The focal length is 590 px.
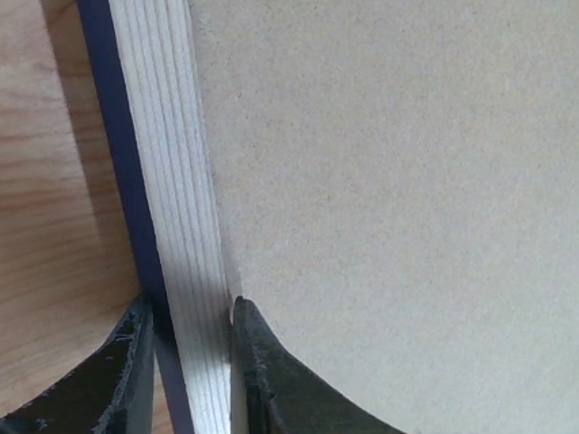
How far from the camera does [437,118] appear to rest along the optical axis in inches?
7.07

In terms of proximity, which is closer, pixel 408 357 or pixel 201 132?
pixel 201 132

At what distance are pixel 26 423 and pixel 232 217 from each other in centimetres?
8.6

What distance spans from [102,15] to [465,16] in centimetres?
10.5

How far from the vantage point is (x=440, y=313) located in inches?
8.60

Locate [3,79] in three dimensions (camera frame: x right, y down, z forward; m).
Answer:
(-0.055, -0.027, 0.107)

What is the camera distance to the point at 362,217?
6.94 inches

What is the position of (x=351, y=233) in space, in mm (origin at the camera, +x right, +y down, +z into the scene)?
(17, 5, 176)

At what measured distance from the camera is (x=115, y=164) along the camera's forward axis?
0.418 ft

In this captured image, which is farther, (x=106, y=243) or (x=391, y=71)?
(x=391, y=71)

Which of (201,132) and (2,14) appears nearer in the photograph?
(2,14)

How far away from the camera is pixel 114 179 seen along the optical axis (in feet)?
0.425

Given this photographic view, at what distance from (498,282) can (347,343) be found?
72 mm

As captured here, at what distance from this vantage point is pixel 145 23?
11.4 cm

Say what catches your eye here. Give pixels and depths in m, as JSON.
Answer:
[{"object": "panel", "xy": [456, 156], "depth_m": 0.191}]

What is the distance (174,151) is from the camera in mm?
126

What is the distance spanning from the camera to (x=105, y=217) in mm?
131
